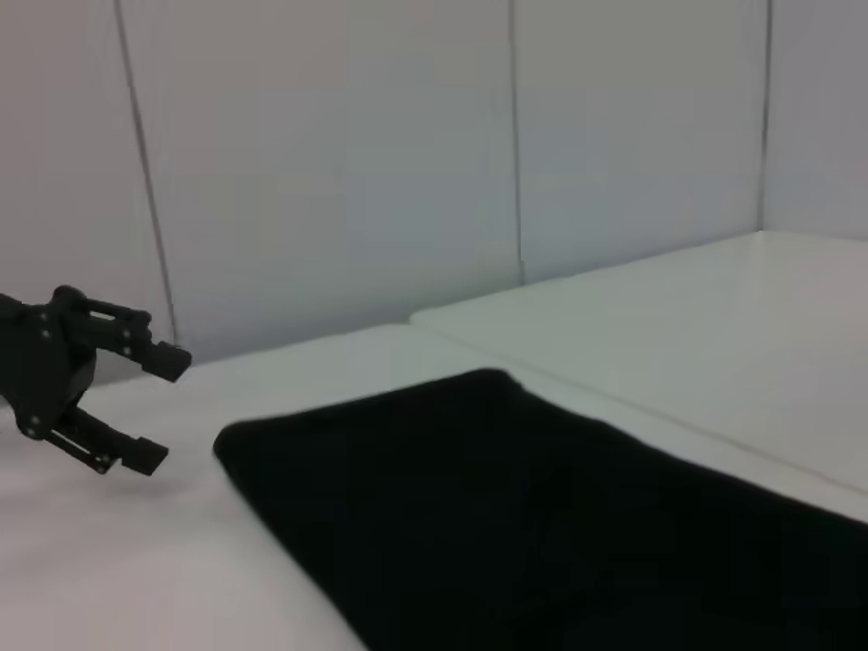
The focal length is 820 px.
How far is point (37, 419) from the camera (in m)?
0.466
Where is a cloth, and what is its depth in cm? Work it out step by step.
Position in the image: (463, 514)
Edges: (255, 510), (821, 510)
Size in pixels = 821 - 255 = 566 px
Real size ≈ 30.0 cm
Distance from the camera = focal length × real size / size in pixels = 820 × 30.0 / 566 = 43.5 cm
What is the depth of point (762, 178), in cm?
113.8
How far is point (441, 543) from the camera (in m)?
0.419
